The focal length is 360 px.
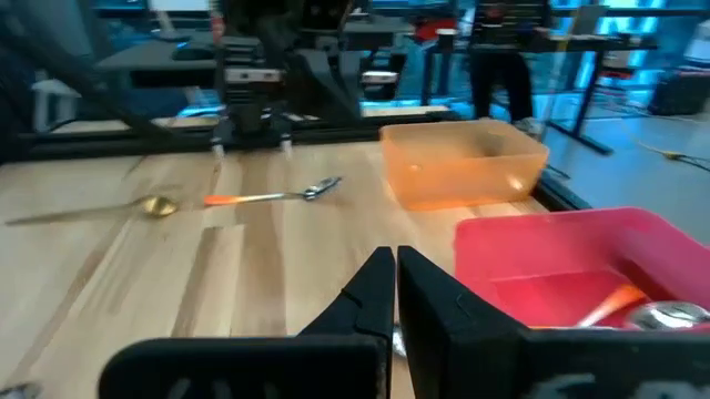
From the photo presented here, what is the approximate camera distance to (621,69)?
369.4 cm

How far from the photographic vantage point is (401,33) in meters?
0.94

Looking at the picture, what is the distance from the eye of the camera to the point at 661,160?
8.576 feet

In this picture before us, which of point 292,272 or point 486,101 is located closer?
point 292,272

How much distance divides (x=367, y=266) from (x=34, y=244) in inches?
17.20

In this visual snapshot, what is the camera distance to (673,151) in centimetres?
275.5

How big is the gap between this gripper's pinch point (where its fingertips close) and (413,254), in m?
0.01

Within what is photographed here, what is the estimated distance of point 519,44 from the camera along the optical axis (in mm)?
2104

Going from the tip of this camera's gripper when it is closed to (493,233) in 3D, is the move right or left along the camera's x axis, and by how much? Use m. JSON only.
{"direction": "right", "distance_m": 0.103}

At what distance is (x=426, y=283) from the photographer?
0.254 feet

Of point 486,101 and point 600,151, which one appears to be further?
point 486,101

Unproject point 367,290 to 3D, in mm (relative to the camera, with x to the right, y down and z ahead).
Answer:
(1, 19, 73)

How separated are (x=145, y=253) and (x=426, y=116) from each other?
20.61 inches

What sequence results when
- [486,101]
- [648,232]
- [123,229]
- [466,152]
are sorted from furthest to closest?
[486,101] → [466,152] → [123,229] → [648,232]

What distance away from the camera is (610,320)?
0.29m

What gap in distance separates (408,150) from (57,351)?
1.414 ft

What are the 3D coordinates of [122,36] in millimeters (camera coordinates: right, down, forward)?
(-1853, -1275, 2743)

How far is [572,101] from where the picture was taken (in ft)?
11.22

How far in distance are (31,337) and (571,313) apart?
0.43m

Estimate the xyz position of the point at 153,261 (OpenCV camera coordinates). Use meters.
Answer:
(-0.203, 0.059, 0.347)

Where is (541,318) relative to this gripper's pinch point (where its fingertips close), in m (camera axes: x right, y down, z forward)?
(0.140, 0.080, 0.187)

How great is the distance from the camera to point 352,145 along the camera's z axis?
605 millimetres

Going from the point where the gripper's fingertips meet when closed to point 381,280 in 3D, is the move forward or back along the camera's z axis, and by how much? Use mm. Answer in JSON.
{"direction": "back", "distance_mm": 31}

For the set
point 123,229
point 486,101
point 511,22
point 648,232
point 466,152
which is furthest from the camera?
point 486,101

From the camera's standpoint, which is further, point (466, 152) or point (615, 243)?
point (466, 152)

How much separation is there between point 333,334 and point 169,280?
0.32 m

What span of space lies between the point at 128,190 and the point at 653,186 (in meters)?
2.83
